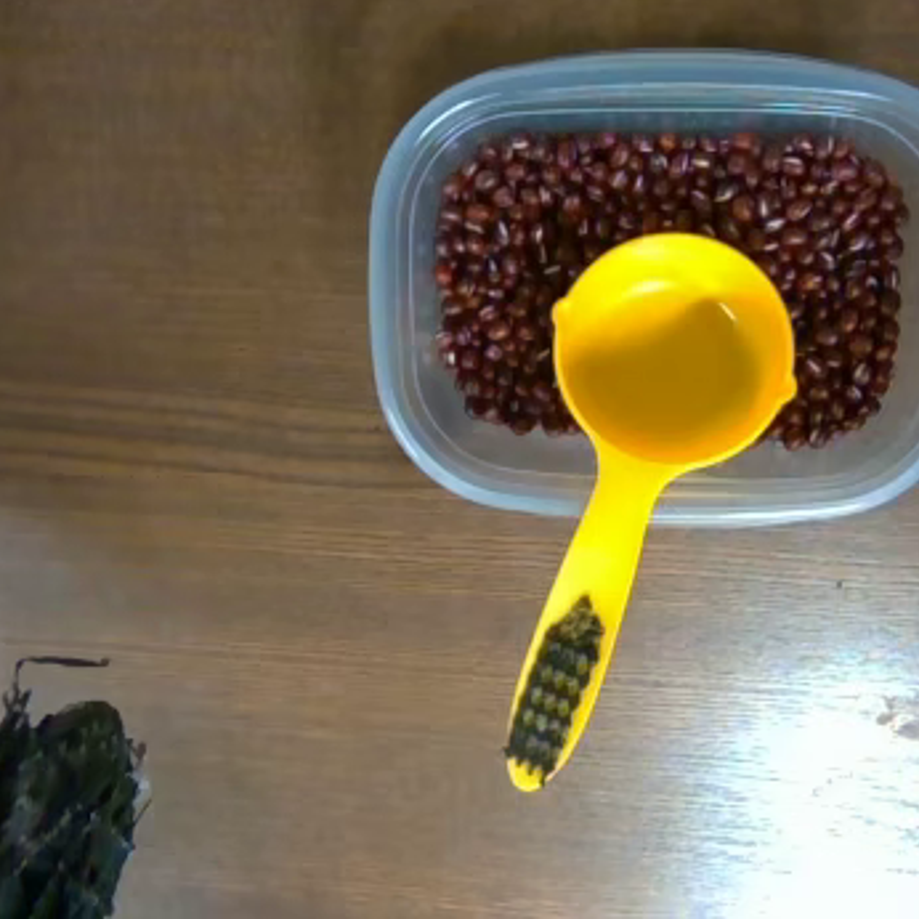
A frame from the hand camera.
From the end effector fingertips to the yellow scoop at (x=670, y=349) it is 161 millimetres.
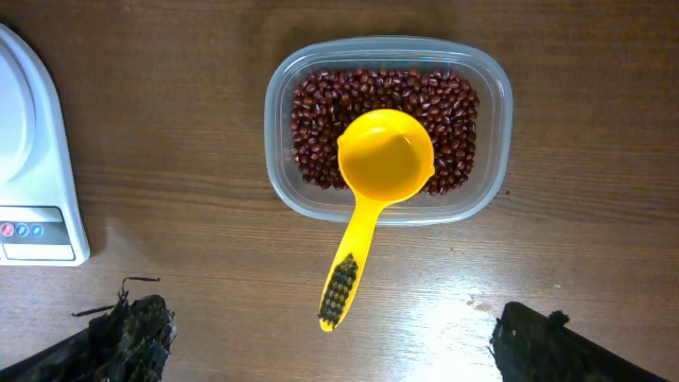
From the end effector fingertips to the yellow scoop at (x=384, y=159) it is 160 millimetres.
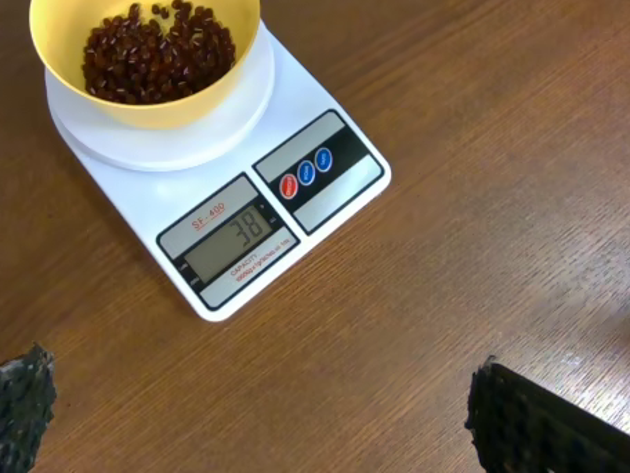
From the end effector fingertips to the bowl at (x=238, y=7) it is 228 millimetres.
